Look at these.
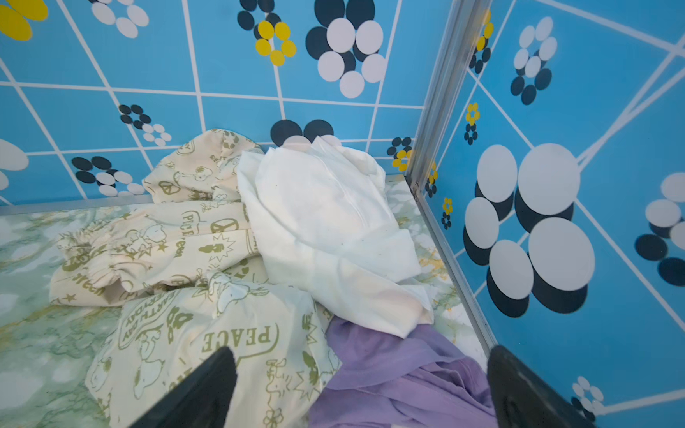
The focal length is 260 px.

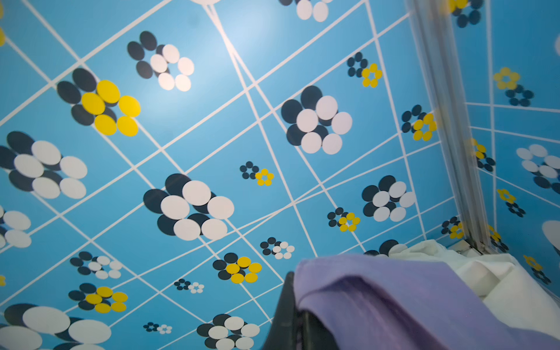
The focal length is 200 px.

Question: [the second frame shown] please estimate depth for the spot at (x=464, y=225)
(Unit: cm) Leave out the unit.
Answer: 52.3

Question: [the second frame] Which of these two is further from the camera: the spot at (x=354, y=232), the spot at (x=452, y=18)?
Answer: spot at (x=354, y=232)

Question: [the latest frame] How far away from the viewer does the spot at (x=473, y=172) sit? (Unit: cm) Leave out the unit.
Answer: 42.3

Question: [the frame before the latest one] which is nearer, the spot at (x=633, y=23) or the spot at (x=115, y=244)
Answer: spot at (x=633, y=23)

